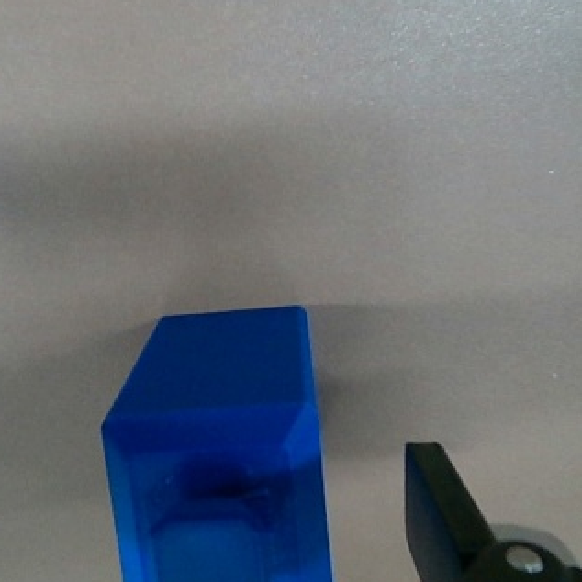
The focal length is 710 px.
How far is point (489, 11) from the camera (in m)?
0.198
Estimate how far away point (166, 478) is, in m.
0.150
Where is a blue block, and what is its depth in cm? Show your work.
Location: (212, 426)
Opposite edges: (108, 473), (321, 456)
Size in the image = √((321 - 108)² + (473 - 456)²) = 214 px
True size ≈ 4.6 cm
Distance from the camera = focal length × true size / size in the image = 710 × 4.6 / 214 = 15.3 cm
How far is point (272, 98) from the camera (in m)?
0.204
